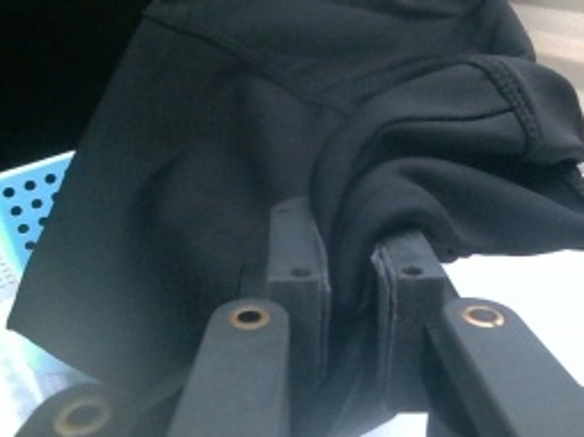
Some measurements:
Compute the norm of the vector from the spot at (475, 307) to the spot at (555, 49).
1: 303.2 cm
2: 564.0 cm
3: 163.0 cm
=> 3
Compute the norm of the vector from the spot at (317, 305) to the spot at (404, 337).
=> 1.5 cm
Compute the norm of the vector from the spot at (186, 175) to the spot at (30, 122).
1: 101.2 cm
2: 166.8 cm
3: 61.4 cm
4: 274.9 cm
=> 1
